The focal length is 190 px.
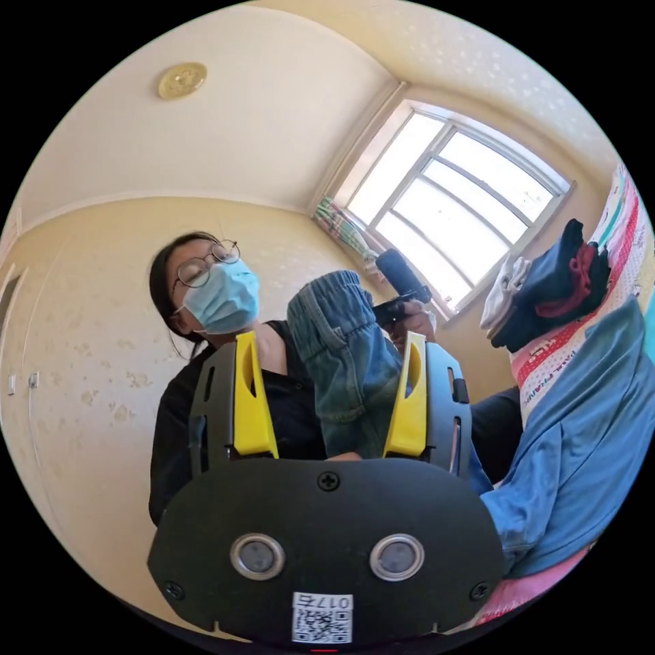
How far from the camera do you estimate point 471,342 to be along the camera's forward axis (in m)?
1.403

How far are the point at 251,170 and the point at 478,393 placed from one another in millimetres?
3316

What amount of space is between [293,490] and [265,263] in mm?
1526

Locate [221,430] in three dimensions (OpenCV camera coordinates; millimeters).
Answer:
(-40, 36, 61)

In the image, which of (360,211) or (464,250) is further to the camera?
(360,211)

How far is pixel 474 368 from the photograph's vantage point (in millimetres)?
1389

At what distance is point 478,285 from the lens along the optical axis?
135.1 cm

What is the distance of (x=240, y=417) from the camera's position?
6.6 cm

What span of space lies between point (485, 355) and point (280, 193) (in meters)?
2.938

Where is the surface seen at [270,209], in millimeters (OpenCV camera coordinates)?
(-725, -1591, 2063)

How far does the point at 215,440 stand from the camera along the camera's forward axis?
0.058 metres

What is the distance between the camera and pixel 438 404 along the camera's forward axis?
6.8 centimetres

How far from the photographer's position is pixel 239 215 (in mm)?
1638

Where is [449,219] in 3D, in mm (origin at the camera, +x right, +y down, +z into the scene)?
(1205, -1147, 1460)

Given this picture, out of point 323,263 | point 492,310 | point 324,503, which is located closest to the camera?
point 324,503

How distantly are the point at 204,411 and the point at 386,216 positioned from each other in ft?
8.158

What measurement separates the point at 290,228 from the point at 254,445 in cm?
228.0

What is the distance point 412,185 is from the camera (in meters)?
1.625

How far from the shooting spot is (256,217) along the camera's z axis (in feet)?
5.826

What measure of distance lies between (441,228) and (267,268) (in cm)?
170.1

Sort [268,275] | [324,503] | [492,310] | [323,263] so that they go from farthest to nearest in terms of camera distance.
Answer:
[323,263]
[268,275]
[492,310]
[324,503]

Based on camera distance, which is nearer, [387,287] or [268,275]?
[268,275]

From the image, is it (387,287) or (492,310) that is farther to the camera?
(387,287)
